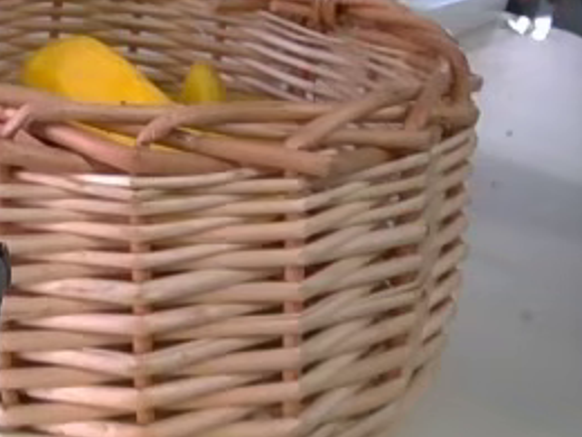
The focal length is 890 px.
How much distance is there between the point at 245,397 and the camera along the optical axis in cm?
21.1

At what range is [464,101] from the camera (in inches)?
9.33

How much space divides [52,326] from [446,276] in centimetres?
11.5

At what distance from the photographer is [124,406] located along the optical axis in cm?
19.9

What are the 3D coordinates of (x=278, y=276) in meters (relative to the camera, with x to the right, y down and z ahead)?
(-0.003, 0.014, 0.203)

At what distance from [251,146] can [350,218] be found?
0.110 ft

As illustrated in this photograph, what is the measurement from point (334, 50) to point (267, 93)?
0.124 ft

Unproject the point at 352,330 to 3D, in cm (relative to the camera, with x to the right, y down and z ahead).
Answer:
(1.5, 2.8, 22.3)

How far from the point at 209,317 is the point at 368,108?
60 mm

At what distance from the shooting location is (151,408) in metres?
0.202

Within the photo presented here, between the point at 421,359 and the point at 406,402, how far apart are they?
13 millimetres

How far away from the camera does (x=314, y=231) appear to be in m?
0.198

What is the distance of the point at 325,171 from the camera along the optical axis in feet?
0.621

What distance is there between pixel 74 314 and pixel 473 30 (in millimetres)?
622

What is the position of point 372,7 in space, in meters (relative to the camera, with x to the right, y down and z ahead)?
(0.028, -0.073, 0.311)

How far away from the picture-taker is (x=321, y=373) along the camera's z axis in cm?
22.0

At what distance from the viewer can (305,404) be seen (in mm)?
223

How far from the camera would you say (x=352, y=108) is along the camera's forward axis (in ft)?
0.653
